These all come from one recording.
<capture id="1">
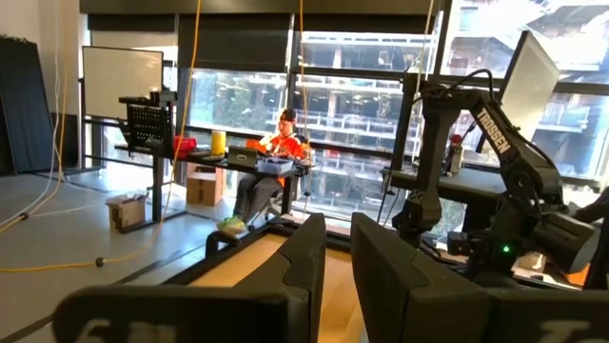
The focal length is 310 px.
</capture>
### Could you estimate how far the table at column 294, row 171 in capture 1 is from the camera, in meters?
approx. 2.23 m

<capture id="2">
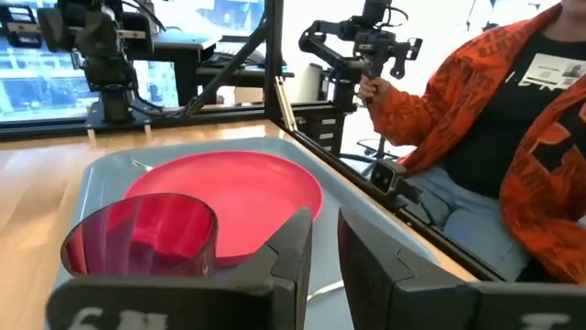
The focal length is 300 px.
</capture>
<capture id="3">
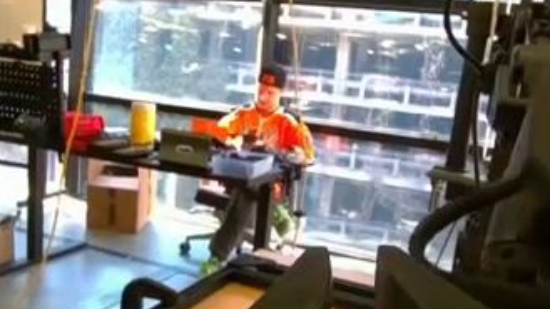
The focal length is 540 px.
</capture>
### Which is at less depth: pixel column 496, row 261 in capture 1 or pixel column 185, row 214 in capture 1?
pixel column 496, row 261 in capture 1

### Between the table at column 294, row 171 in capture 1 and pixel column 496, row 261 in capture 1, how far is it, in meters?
approx. 1.75 m

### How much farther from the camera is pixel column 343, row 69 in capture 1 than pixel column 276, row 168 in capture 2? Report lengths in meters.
2.43 m

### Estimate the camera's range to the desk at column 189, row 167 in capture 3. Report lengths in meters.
approx. 2.14 m

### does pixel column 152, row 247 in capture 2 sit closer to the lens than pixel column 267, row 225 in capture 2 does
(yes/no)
yes

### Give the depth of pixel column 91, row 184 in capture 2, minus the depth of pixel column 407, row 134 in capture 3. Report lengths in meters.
-2.58 m

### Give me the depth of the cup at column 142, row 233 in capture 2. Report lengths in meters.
approx. 0.25 m

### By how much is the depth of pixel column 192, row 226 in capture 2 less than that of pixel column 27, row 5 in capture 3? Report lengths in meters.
2.87 m

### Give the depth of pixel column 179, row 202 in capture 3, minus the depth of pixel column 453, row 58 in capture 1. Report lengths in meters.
0.98 m

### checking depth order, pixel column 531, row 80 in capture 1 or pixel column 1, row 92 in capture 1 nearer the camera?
pixel column 531, row 80 in capture 1

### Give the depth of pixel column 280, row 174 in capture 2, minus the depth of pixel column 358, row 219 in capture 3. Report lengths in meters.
-2.66 m

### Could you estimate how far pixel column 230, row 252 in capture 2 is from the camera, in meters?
approx. 0.37 m

